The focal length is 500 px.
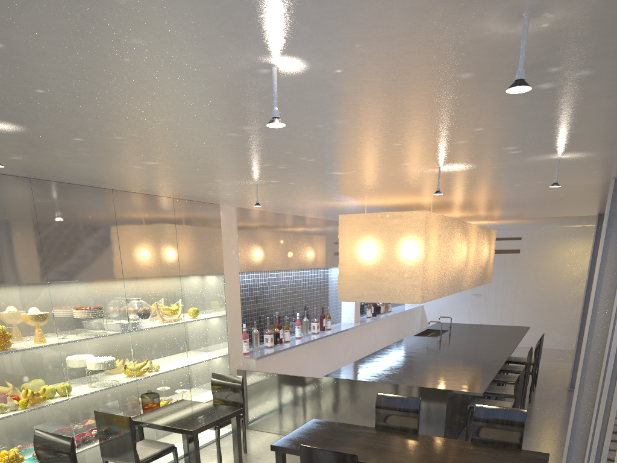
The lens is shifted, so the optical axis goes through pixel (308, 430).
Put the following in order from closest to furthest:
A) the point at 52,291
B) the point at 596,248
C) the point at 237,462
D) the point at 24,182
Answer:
1. the point at 24,182
2. the point at 52,291
3. the point at 237,462
4. the point at 596,248

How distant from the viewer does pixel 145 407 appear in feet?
7.44

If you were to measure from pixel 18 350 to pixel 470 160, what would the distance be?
1.57m

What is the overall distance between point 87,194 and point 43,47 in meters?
1.36

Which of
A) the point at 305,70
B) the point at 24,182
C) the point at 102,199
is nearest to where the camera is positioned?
the point at 305,70

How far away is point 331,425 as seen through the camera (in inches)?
79.4

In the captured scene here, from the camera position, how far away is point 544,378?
4.13 m

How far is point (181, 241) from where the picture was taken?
2315mm

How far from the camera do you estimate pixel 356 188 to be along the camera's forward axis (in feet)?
6.57

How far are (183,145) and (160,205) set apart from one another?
1070 millimetres

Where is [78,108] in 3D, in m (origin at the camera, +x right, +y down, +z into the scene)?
(-0.42, -0.59, 0.90)

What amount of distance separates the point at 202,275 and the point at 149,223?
0.40 metres

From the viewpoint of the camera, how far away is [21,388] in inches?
68.2

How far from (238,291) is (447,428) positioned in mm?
1370

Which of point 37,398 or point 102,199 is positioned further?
point 102,199

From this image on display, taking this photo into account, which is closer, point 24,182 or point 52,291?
point 24,182

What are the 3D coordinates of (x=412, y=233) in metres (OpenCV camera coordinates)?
(0.49, -0.92, 2.31)

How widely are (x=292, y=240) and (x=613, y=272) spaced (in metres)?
1.93

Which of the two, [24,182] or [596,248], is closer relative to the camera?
[24,182]

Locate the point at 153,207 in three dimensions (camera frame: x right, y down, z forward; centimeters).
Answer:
(-67, -96, 214)

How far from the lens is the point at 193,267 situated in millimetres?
2413

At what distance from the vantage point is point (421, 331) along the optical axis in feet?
13.7

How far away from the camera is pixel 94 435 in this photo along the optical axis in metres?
2.04
